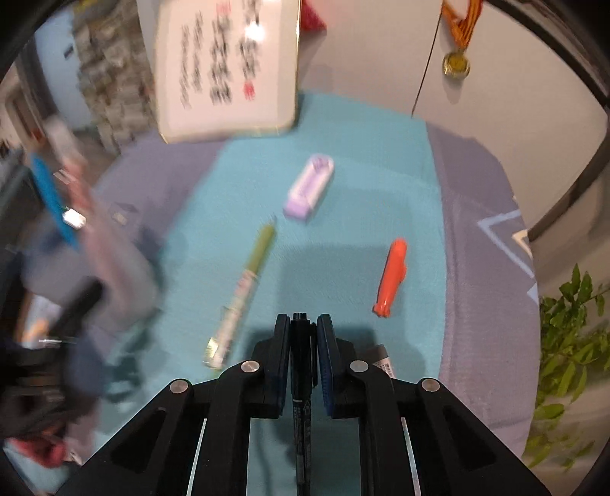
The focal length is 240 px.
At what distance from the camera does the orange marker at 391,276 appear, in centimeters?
Roughly 17.0 cm

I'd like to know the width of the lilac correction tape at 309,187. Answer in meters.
Roughly 0.028 m

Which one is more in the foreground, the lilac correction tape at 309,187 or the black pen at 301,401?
The black pen

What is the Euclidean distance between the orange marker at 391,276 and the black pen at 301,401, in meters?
Roughly 0.110 m

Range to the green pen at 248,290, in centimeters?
Roughly 16.5 cm

